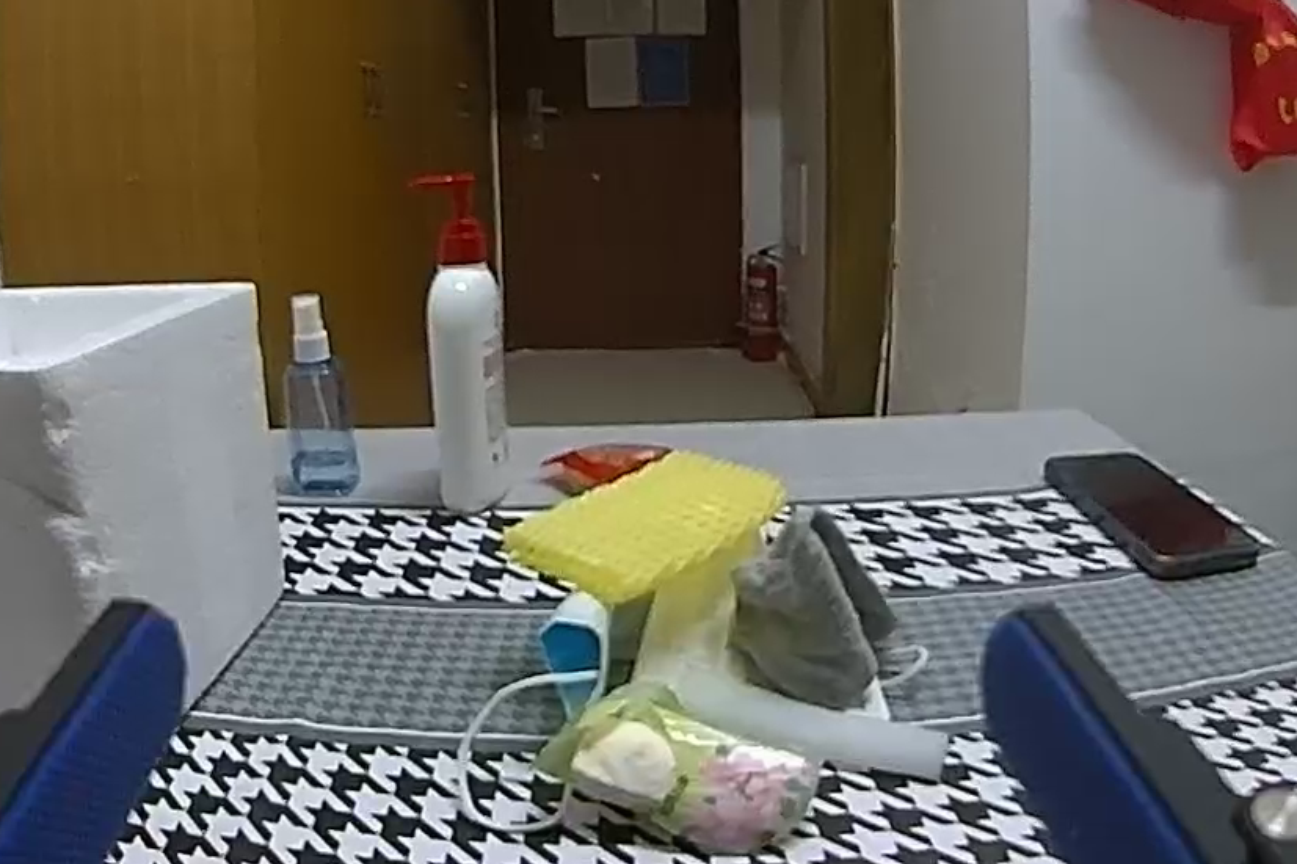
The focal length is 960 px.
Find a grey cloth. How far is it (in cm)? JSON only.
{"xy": [810, 613], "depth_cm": 34.3}
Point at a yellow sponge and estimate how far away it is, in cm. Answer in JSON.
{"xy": [678, 515], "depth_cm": 39.0}
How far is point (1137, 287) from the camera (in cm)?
141.3
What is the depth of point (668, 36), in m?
3.95
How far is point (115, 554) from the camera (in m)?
0.31
